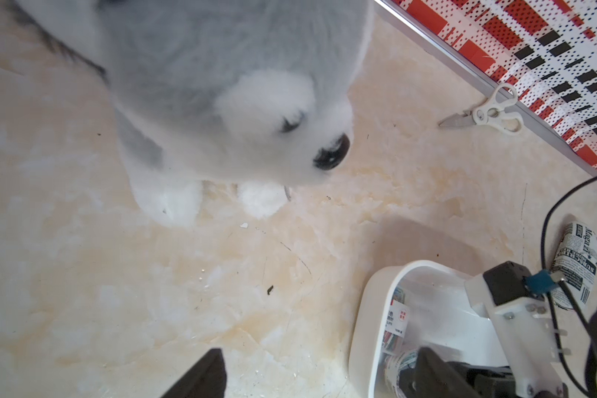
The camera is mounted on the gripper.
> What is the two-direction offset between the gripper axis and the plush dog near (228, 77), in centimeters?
Shift 2.5 centimeters left and 9.0 centimeters up.
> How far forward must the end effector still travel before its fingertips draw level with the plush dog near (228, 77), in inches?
Looks like 0.6 inches.
